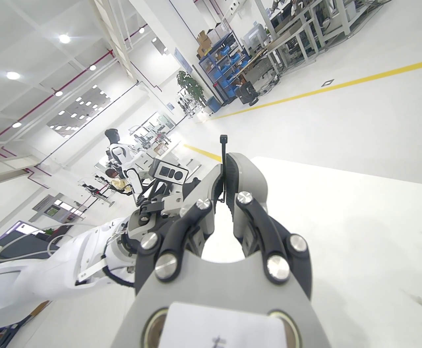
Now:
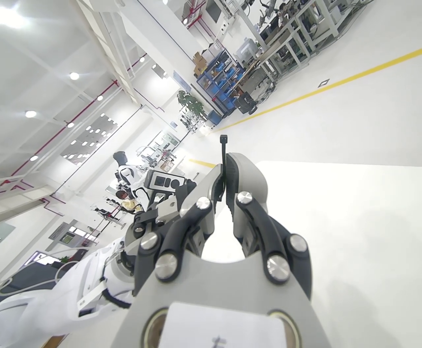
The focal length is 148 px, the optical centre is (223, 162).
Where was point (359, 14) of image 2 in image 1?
[374, 14]
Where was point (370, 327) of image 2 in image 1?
[338, 316]
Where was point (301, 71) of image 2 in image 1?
[308, 66]
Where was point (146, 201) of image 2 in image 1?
[137, 182]
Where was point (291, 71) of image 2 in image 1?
[298, 66]
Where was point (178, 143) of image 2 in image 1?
[174, 126]
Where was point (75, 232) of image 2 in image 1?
[60, 205]
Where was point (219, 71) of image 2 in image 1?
[223, 54]
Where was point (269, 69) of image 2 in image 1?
[275, 60]
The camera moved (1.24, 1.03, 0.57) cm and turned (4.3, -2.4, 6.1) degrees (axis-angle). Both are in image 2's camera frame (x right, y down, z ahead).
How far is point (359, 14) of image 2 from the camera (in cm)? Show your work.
In image 1: (374, 14)
Lens distortion: small
Corrected for the turn = (374, 14) rotated by (-4.3, 2.4, -6.1) degrees = (360, 15)
Shift in x = 360 − 359 = 1 px, too small to triangulate
Depth by eye ≈ 263.8 cm
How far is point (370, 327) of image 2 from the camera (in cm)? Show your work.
In image 1: (338, 316)
Lens distortion: too large to triangulate
Depth by eye ≈ 18.5 cm
